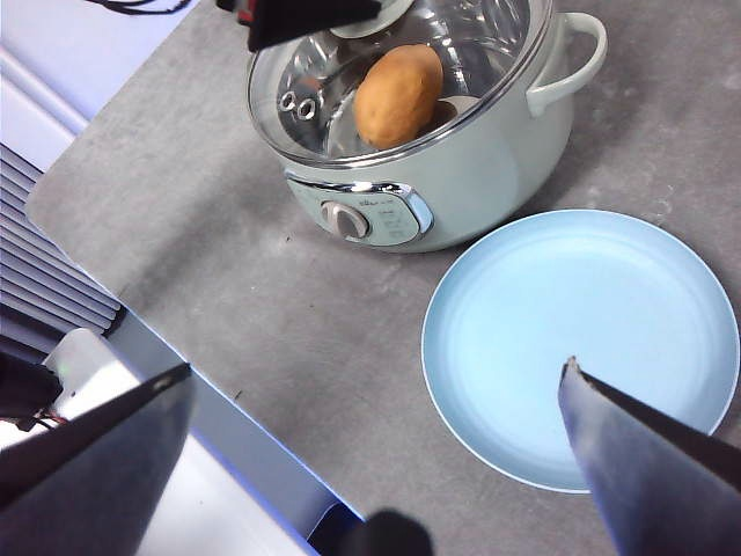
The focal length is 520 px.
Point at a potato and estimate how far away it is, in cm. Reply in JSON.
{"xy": [398, 94], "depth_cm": 41.7}
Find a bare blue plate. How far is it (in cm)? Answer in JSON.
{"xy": [581, 346], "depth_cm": 36.6}
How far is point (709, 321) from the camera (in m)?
0.338
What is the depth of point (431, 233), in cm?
40.1
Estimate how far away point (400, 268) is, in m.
0.460
